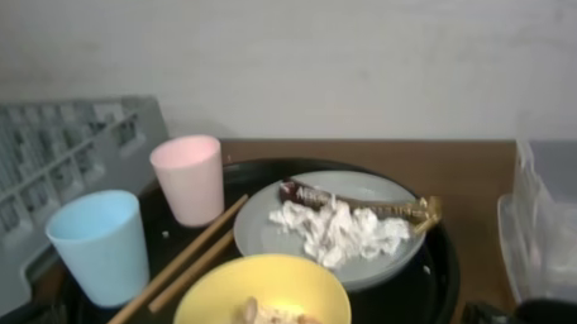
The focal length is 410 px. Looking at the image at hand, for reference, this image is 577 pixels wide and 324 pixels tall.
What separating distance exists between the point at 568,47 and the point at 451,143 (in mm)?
176

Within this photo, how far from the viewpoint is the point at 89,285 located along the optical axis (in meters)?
0.338

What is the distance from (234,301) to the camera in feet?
1.036

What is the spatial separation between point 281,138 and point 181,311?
0.423 meters

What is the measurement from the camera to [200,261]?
0.396m

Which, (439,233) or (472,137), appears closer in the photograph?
(439,233)

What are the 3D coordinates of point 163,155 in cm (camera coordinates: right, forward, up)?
(-14.0, 45.1, 0.8)

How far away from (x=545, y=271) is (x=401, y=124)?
357 millimetres

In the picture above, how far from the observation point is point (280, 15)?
588 mm

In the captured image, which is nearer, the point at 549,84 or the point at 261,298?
the point at 261,298

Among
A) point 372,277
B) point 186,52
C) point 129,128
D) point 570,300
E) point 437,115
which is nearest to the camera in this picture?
point 570,300

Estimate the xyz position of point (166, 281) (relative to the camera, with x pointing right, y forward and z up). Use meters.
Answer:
(-0.117, 0.383, -0.114)

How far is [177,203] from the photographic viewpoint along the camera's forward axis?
0.437m

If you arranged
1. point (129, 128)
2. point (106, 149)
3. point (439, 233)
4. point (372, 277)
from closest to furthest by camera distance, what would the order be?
point (372, 277), point (439, 233), point (106, 149), point (129, 128)

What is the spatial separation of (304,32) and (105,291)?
427mm

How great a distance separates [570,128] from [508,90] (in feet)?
0.316

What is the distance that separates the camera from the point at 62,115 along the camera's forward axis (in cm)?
67.0

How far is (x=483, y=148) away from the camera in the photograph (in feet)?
1.868

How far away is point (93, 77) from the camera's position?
2.334 ft

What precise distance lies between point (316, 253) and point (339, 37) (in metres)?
0.329

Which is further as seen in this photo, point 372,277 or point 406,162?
point 406,162

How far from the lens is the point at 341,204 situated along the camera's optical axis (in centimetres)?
39.9

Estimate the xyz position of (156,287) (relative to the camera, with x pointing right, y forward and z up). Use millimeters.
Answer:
(-122, 368, -116)
